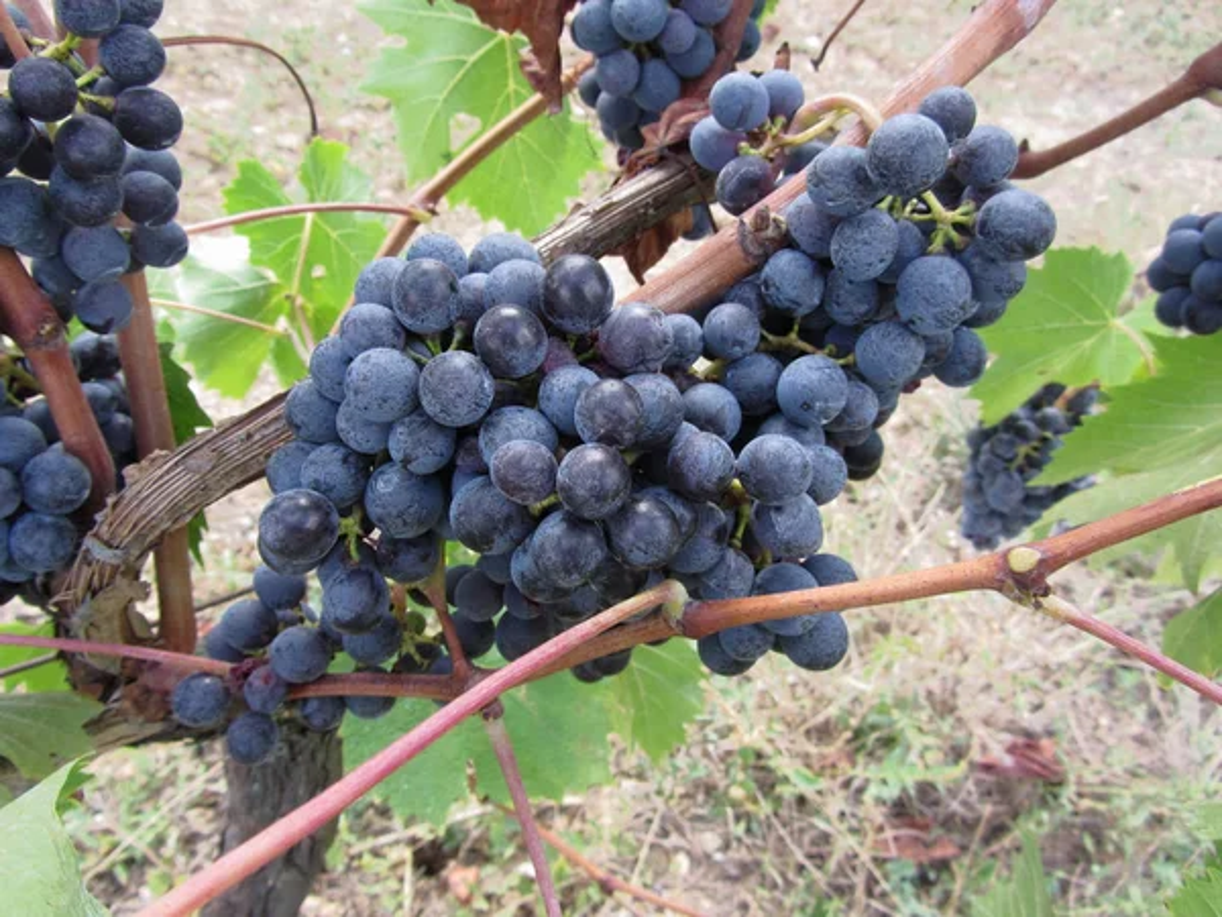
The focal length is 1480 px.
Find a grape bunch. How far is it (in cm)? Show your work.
Location: (1019, 465)
Opposite edges: (972, 543), (1068, 390)
Apparent size = √((1068 - 972)² + (543 - 390)²) = 181 px
Physical size ≈ 9.5 cm
Distance = focal length × physical size / apparent size = 1480 × 9.5 / 181 = 77.7 cm
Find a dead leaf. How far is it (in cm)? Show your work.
Location: (1025, 761)
Opposite edges: (976, 763), (1060, 763)
Apparent size = 1060 - 976 = 84 px
Physical size ≈ 5.5 cm
Distance = focal length × physical size / apparent size = 1480 × 5.5 / 84 = 96.9 cm
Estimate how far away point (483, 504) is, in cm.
42.5
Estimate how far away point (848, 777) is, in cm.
96.9
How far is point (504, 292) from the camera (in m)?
0.431
